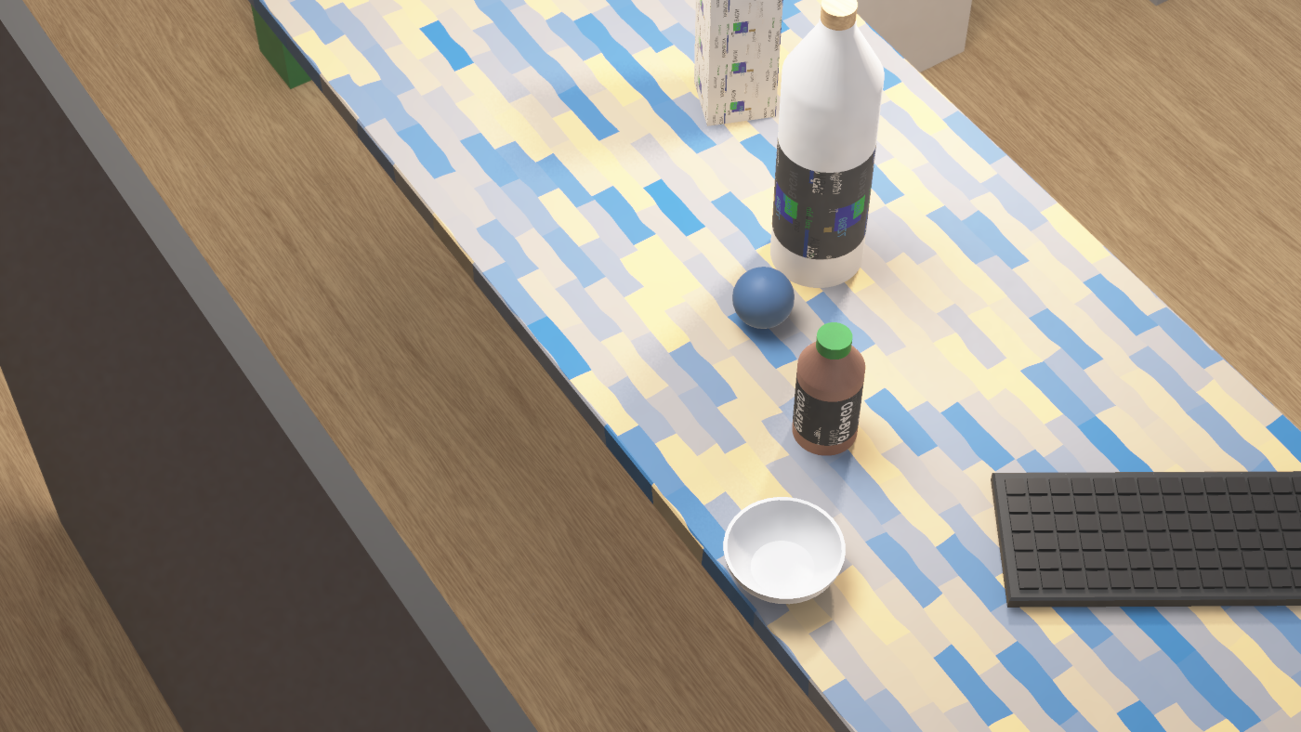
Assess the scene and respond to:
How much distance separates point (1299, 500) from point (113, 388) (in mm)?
1005

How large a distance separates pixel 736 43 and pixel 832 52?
0.266m

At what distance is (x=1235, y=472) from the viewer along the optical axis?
5.982ft

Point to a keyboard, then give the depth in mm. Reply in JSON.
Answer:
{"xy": [1149, 538], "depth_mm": 1777}

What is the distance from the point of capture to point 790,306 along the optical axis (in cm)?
191.5

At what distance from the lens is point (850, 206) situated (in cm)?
189.4

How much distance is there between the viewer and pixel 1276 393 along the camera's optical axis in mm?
2984

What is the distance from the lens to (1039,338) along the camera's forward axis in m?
1.934

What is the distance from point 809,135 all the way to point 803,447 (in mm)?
272

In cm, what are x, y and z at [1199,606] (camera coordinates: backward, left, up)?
(-175.3, -45.5, -19.9)

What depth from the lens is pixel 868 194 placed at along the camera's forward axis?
75.19 inches

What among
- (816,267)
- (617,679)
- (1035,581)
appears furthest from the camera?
(617,679)

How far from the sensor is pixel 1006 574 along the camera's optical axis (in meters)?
1.759

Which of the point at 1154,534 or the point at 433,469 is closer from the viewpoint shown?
the point at 1154,534

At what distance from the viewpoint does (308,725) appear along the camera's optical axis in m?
1.652

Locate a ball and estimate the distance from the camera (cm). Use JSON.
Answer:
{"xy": [763, 297], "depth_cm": 189.9}

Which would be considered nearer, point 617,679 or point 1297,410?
point 617,679

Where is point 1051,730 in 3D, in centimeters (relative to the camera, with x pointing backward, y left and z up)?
(-168.3, -31.9, -29.0)

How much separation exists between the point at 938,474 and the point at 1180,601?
232mm
